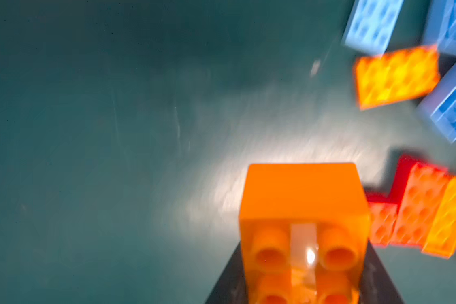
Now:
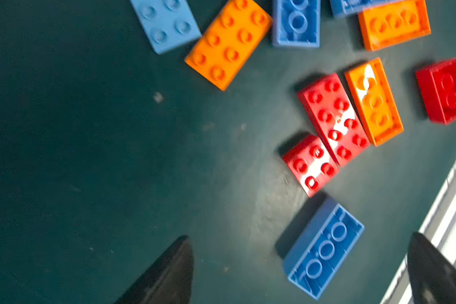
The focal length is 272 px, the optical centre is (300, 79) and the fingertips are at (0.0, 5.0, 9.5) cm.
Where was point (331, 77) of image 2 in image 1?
[440, 169]
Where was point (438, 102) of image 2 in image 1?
out of view
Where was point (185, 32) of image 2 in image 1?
[377, 43]
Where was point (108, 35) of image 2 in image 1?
out of view
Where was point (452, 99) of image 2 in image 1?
out of view
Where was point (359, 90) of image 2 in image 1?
[445, 196]
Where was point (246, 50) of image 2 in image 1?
[401, 93]
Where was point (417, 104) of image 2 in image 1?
out of view
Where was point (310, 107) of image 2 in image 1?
[408, 177]
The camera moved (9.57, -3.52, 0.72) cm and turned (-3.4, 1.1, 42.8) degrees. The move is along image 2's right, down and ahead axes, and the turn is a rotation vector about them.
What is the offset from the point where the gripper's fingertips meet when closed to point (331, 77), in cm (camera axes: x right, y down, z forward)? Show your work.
Match in image 1: (440, 169)
Lens distortion: small
Without the rotation = (440, 169) rotated by (3.4, -1.1, -42.8) degrees = (451, 38)
Parallax in x = 451 - 331 = 120 px
Pixels from centre = 451 - 300 = 151 px
Depth = (focal length · move right - pixels from centre · move ahead) / parallax = (272 · 9.57 - 151 · 0.72) / 120 = (2603.04 - 108.72) / 120 = 2494.32 / 120 = 20.8 cm
Right of the camera = (x - centre x) · depth / focal length = (331 - 300) · 20.8 / 272 = 2.4 cm
Down from the camera = (y - centre y) · depth / focal length = (77 - 79) · 20.8 / 272 = -0.2 cm
From the fingertips = (right, down, depth) - fingertips = (2.4, -0.2, 20.8) - (0.0, 5.0, 9.5) = (2.4, -5.2, 11.3) cm
Between the fingers? no
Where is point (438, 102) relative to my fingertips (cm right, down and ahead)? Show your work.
Match in image 1: out of view, so can't triangulate
Depth by eye ≈ 24.0 cm
Right of the camera ≈ 12.2 cm
Down from the camera ≈ 1.8 cm
From the fingertips = (right, down, depth) - fingertips = (12.2, 1.8, 24.0) - (0.0, 5.0, 9.5) = (12.2, -3.2, 14.5) cm
Between the fingers? no
